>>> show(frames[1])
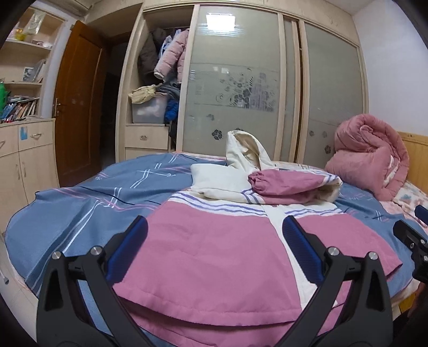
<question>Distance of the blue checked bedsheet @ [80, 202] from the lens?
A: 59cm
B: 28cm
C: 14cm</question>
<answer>B</answer>
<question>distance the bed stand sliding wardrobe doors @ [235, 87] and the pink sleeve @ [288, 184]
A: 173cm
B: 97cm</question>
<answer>B</answer>
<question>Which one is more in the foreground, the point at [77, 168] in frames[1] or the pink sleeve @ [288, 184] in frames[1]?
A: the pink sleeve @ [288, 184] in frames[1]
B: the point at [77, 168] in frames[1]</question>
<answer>A</answer>
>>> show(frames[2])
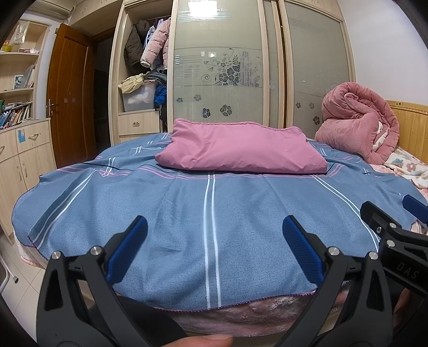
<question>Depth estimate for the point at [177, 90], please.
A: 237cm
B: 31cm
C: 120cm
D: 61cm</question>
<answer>C</answer>
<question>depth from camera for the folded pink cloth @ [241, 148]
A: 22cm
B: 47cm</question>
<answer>B</answer>
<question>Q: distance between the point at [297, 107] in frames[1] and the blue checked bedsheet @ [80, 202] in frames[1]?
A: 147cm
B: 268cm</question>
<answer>A</answer>
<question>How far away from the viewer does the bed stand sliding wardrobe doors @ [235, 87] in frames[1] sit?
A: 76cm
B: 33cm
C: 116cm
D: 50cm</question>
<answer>C</answer>
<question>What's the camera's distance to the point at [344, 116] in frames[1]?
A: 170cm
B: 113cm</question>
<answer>B</answer>
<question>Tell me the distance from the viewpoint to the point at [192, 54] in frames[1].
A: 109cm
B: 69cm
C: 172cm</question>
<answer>A</answer>
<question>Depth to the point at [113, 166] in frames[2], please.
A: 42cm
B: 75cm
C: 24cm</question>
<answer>A</answer>
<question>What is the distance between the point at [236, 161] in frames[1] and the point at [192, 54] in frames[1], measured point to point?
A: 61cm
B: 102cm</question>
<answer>B</answer>
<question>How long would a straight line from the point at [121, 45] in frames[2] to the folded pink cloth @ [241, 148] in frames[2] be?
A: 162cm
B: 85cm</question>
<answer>A</answer>
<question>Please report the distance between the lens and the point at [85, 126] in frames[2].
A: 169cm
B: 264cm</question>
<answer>A</answer>
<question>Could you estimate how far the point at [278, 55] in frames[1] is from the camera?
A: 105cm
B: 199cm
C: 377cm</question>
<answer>A</answer>
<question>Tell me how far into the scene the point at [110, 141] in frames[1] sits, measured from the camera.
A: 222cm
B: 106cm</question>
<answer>A</answer>
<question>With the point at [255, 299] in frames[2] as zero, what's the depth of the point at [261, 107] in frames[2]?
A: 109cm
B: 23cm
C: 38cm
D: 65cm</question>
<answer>A</answer>
